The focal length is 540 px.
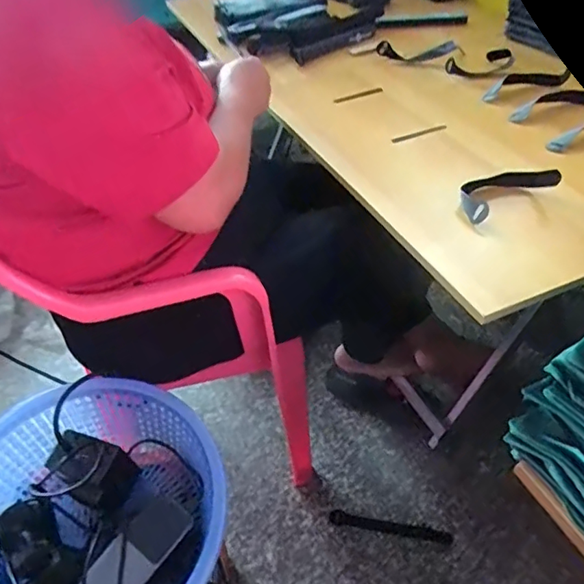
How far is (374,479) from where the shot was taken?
95.8 cm

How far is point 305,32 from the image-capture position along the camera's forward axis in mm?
1030

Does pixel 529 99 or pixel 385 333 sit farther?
pixel 385 333

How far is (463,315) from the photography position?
1.23 meters

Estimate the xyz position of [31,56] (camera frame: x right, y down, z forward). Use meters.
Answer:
(-0.244, -0.220, 0.502)

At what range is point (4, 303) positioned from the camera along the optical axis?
1.23 meters

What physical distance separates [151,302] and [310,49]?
64.8 cm

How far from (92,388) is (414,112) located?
0.61 metres

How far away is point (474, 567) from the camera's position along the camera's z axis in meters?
0.84

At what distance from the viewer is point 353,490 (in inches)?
37.18

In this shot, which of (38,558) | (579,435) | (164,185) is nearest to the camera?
(579,435)

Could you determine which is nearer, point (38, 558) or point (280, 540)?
point (38, 558)

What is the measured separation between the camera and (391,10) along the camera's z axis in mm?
1139

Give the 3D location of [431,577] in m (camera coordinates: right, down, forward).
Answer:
(0.215, 0.440, 0.828)

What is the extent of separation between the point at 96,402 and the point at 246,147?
34.4 cm

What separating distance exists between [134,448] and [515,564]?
622 millimetres

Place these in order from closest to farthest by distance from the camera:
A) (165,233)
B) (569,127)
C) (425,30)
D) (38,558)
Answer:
(38,558), (165,233), (569,127), (425,30)

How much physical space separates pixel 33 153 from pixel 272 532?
0.68 metres

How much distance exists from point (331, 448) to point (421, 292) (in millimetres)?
334

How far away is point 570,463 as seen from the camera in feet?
1.34

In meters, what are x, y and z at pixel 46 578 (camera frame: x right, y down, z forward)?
(-0.229, 0.268, 0.502)

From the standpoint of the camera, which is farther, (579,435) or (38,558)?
(38,558)

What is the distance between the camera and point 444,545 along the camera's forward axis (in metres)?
0.87
